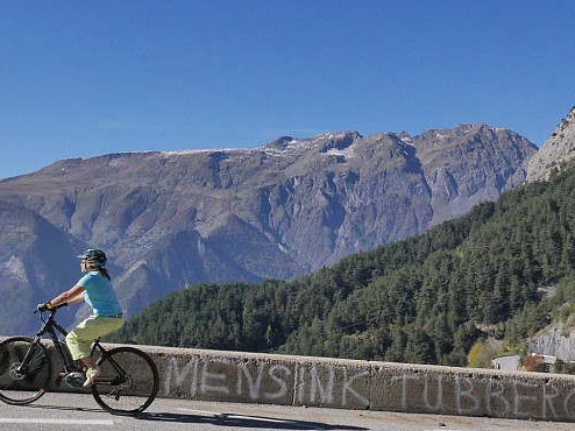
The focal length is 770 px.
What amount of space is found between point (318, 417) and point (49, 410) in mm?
3395

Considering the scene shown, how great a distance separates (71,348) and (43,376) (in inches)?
28.9

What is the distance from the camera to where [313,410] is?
1082cm

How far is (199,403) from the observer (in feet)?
34.6

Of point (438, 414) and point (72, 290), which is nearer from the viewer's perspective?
point (72, 290)

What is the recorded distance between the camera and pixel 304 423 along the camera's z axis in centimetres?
969

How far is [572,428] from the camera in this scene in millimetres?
11050

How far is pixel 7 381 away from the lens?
31.6 ft

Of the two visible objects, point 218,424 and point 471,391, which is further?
point 471,391

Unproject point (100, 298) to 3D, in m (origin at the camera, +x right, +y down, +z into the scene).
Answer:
(-2.24, 1.00, 9.36)

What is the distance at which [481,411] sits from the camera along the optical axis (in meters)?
11.4

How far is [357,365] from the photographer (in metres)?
11.2

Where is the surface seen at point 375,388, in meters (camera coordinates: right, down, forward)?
(1.26, 2.48, 11.22)

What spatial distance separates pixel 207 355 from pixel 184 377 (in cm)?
43

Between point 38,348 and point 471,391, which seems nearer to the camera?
point 38,348

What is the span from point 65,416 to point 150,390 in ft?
3.92

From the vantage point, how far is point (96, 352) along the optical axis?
9.51 meters

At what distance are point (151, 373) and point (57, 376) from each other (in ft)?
4.37

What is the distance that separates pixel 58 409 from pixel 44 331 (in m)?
0.93

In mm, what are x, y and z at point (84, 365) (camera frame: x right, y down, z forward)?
(-2461, 1811, 9464)

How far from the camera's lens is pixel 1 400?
9437mm
